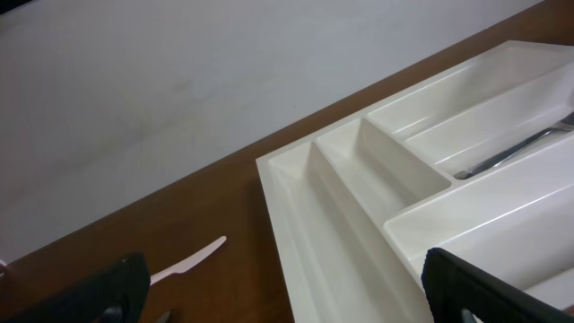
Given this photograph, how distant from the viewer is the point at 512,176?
0.867 feet

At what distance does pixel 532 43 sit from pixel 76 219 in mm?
870

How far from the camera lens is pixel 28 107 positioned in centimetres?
51.4

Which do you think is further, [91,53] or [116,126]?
[116,126]

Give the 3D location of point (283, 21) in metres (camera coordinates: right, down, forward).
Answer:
(-0.008, -0.268, 0.553)

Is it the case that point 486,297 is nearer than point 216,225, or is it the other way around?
point 486,297

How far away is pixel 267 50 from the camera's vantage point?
567 millimetres

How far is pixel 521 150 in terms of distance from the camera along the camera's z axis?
1.046 feet

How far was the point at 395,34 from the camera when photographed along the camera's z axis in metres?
0.612

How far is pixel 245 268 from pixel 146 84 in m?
0.398

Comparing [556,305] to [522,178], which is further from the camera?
[522,178]

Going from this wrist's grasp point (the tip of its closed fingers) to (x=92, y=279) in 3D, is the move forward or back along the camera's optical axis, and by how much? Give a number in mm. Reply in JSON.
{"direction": "back", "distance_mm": 24}

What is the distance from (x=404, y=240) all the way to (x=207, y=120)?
0.451 meters

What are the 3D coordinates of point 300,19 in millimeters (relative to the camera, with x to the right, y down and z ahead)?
(23, -275, 557)

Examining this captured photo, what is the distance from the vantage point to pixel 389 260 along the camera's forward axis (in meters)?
0.249

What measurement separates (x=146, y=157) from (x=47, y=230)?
26.4cm

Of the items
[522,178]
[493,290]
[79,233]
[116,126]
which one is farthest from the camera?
[79,233]

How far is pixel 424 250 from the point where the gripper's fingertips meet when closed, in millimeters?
226

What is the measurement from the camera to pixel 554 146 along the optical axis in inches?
10.35

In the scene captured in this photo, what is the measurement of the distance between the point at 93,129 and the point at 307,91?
16.76 inches

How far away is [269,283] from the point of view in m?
0.312

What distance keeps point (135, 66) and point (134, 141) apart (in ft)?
0.471

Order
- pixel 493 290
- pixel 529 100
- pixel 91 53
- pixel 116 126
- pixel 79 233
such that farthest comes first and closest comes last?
pixel 79 233
pixel 116 126
pixel 91 53
pixel 529 100
pixel 493 290

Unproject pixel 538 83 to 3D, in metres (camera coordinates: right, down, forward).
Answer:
(0.301, -0.094, 0.345)

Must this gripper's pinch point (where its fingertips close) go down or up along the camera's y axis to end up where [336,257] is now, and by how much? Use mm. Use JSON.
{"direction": "down", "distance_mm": 66}

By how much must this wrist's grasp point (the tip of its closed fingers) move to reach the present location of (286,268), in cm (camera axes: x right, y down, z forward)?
(0.0, 6.1, 16.4)

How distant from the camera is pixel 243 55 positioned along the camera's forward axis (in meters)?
0.560
